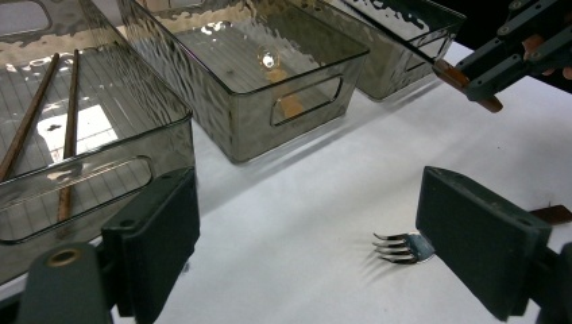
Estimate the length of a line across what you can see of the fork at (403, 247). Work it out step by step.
Real size ≈ 2.3 cm
Edge pixels: (403, 234), (403, 263)
Apparent size = 263 − 234 = 29 px
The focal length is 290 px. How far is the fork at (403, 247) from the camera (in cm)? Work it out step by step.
Distance = focal length × real size ÷ apparent size = 290 × 2.3 ÷ 29 = 23.0 cm
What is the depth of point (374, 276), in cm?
20.8
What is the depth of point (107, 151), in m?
0.159
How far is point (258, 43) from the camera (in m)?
0.408
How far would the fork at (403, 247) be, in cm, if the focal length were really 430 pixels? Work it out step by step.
Distance = focal length × real size ÷ apparent size = 430 × 2.3 ÷ 29 = 34.1 cm
